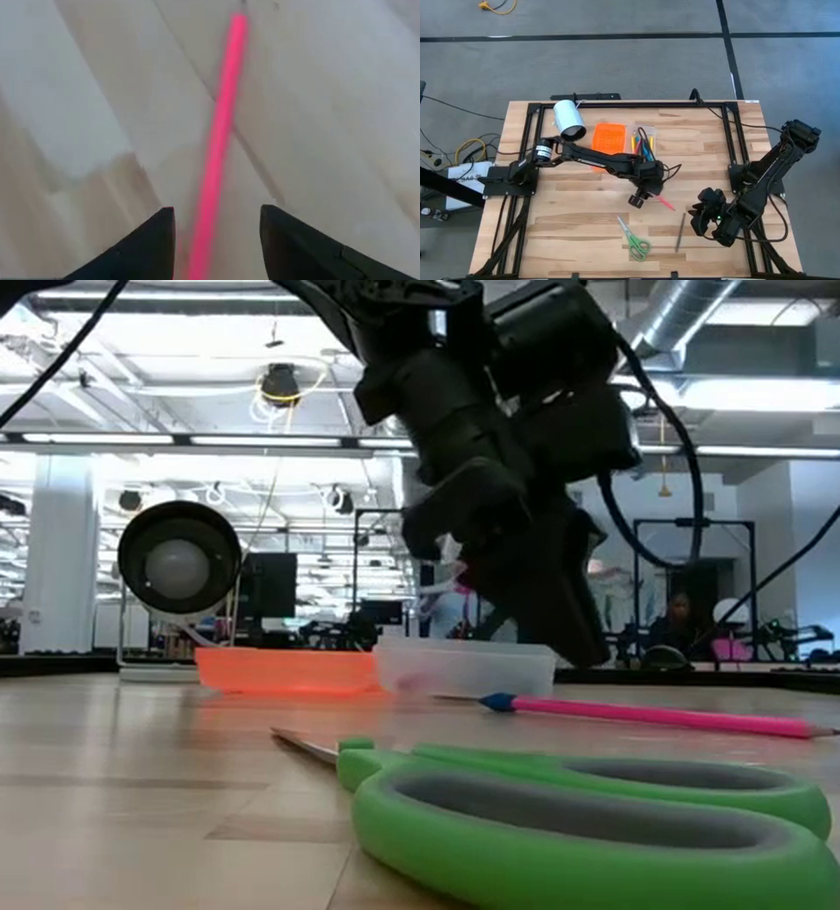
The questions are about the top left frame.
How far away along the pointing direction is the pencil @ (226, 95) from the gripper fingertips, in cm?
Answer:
5 cm.
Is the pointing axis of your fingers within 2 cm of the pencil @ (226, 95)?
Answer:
No.
